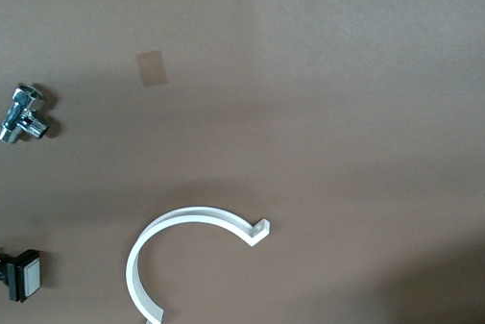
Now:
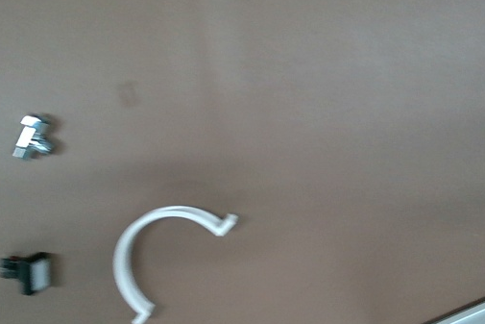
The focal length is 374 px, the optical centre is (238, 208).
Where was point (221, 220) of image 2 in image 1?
[253, 227]
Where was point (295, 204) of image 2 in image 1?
[338, 211]
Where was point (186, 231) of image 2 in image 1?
[210, 235]
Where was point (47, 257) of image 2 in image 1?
[39, 256]
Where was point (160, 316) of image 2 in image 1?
[172, 323]
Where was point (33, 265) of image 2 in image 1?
[22, 269]
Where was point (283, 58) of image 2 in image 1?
[350, 38]
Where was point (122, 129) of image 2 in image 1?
[139, 111]
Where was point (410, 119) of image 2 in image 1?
[483, 125]
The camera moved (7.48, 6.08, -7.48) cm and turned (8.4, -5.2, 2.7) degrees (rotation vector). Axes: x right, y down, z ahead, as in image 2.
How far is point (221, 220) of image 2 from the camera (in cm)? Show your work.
Same point in image 1: (253, 227)
Lens distortion: small
Without the rotation = (253, 227) rotated by (-8.4, 5.2, -2.7) degrees = (290, 282)
Disparity in x = 290 - 221 = 69 px
Pixels from centre = 290 - 238 = 52 px
Depth = (focal length × move right - pixels from centre × move ahead) / disparity = (374 × 7.48 - 52 × (-7.48)) / 69 = (2797.52 - (-388.96)) / 69 = 3186.48 / 69 = 46.2 cm
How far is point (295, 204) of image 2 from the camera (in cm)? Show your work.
Same point in image 1: (338, 211)
Lens distortion: small
Without the rotation = (338, 211) rotated by (-8.4, 5.2, -2.7) degrees = (378, 261)
Disparity in x = 378 - 295 = 83 px
Pixels from centre = 378 - 238 = 140 px
Depth = (focal length × move right - pixels from centre × move ahead) / disparity = (374 × 7.48 - 140 × (-7.48)) / 83 = (2797.52 - (-1047.2)) / 83 = 3844.72 / 83 = 46.3 cm
